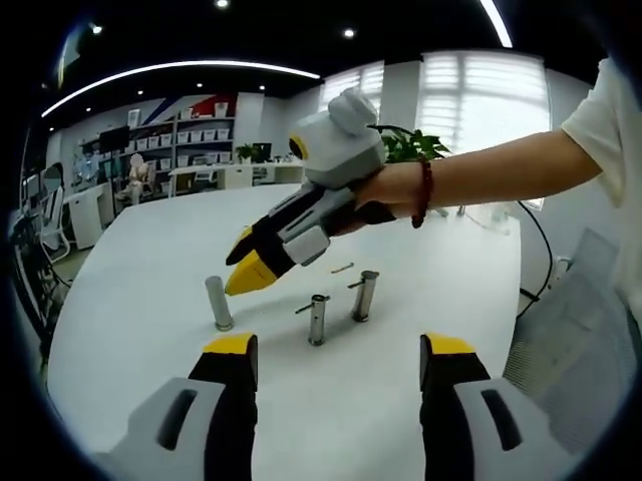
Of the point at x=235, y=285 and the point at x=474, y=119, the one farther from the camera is the point at x=474, y=119.
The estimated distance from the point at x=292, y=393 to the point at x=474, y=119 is 2705 millimetres.
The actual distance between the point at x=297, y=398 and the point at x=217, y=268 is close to 262 millimetres.
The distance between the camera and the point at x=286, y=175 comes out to 3584 millimetres.
